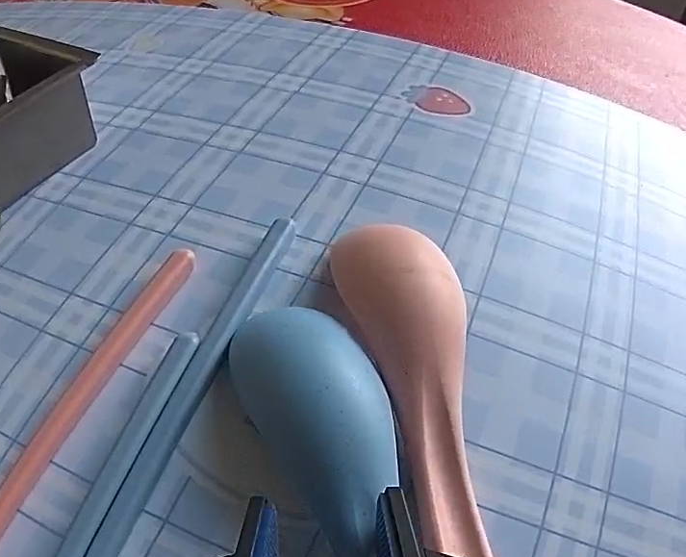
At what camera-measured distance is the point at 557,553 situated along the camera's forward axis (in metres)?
0.127

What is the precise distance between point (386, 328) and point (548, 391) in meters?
0.050

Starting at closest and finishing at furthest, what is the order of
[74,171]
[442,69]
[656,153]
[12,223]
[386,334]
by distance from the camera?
[386,334]
[12,223]
[74,171]
[656,153]
[442,69]

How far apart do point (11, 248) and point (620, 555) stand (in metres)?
0.215

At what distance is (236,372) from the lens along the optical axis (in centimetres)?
14.6

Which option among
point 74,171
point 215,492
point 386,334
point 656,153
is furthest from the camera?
point 656,153

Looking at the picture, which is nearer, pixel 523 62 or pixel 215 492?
pixel 215 492

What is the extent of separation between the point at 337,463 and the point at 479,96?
201 millimetres

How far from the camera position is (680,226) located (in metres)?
0.215

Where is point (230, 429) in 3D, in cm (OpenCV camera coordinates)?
(-2.9, 3.8, 14.6)

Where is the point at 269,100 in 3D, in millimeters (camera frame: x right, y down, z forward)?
(-31, -79, 254)

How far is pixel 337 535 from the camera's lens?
11.7 cm

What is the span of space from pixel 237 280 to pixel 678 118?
0.826 ft

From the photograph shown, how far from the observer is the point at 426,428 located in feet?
0.457

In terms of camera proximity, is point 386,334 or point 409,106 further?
point 409,106

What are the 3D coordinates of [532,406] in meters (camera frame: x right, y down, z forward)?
(0.052, 0.034, 0.155)

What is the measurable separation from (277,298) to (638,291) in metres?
0.122

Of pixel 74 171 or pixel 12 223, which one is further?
pixel 74 171

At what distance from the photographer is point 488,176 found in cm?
22.3

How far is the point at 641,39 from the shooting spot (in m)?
0.350

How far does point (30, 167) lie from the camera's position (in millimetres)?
204

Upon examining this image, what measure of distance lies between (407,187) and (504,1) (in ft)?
0.762

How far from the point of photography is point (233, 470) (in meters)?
0.139
